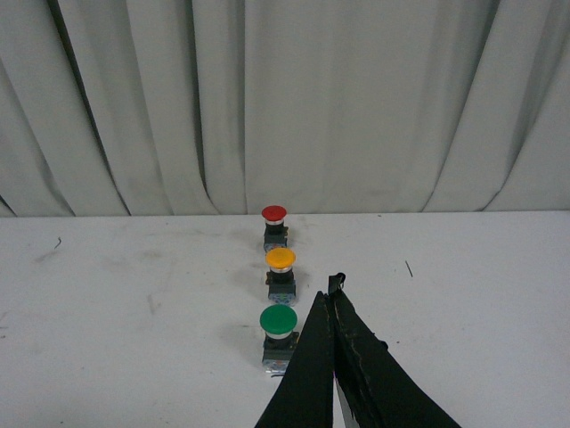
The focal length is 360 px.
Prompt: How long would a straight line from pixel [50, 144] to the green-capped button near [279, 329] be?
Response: Approximately 50.9 cm.

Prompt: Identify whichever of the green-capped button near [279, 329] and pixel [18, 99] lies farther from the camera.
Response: Pixel [18, 99].

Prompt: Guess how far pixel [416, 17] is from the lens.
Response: Approximately 47.3 cm.

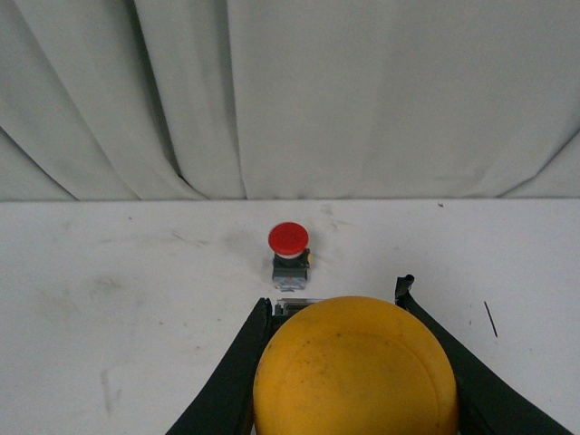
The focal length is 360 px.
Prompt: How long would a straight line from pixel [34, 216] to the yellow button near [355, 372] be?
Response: Approximately 54.5 cm.

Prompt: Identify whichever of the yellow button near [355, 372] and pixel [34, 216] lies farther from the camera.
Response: Pixel [34, 216].

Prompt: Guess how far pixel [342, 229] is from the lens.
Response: Approximately 44.5 cm.

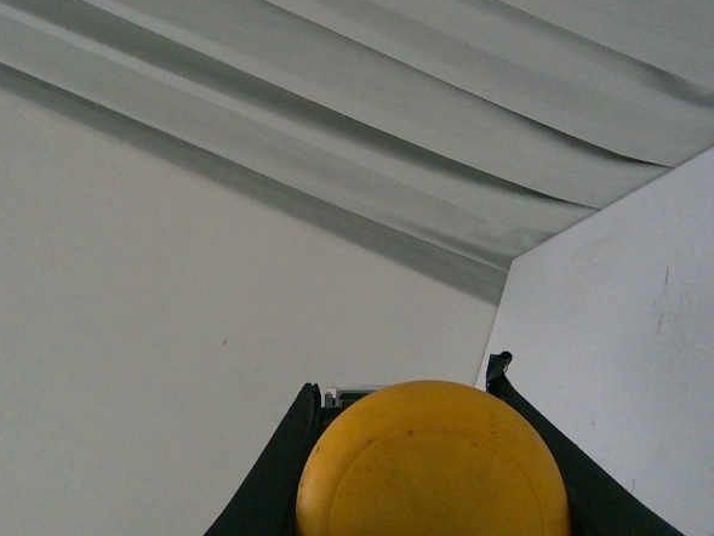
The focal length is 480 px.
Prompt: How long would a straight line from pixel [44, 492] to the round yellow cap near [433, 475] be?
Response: Approximately 82.0 cm.

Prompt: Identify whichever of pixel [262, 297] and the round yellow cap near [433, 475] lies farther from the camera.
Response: Pixel [262, 297].

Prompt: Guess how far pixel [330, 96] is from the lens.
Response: Approximately 57.4 cm.

